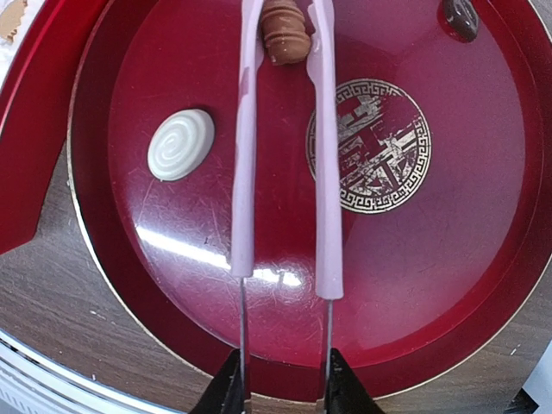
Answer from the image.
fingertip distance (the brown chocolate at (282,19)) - 5 inches
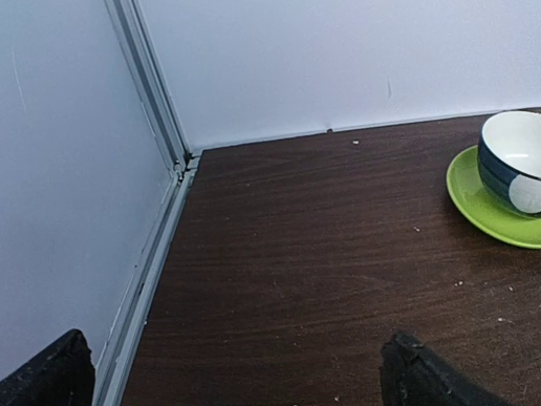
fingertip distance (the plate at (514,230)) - 11 inches
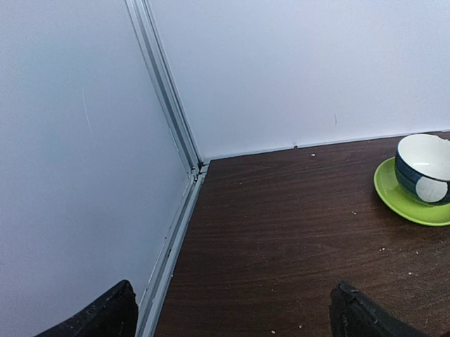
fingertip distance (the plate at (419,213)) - 11 inches
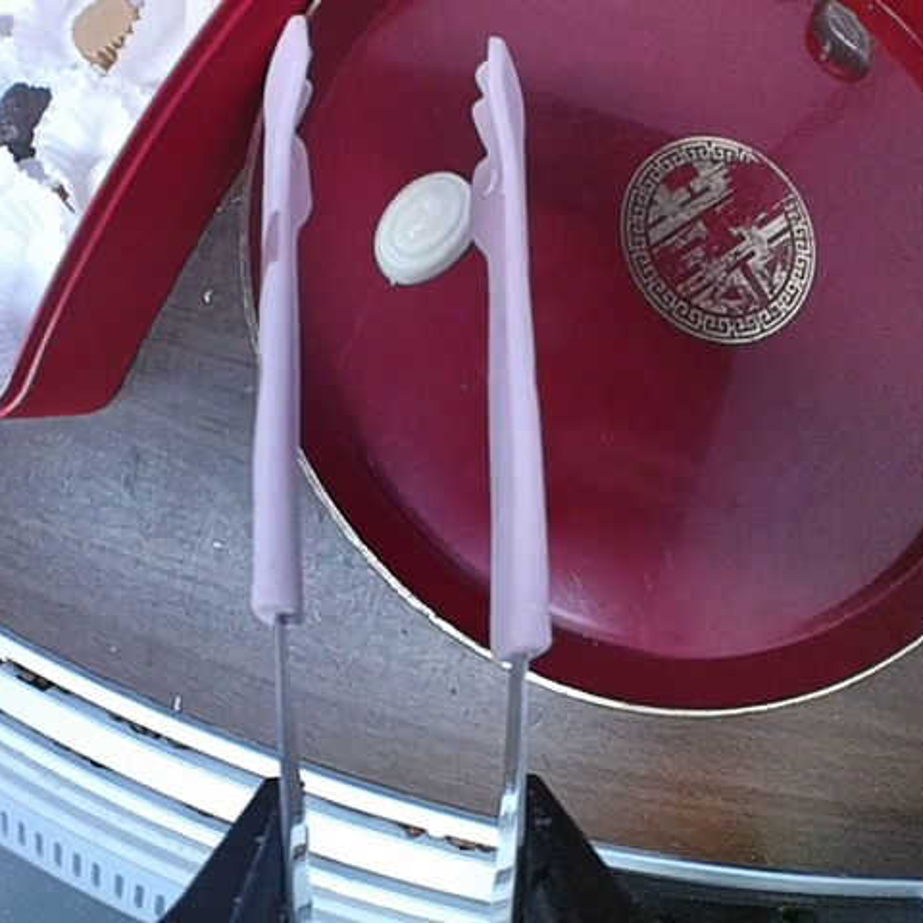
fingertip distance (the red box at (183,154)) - 7 inches
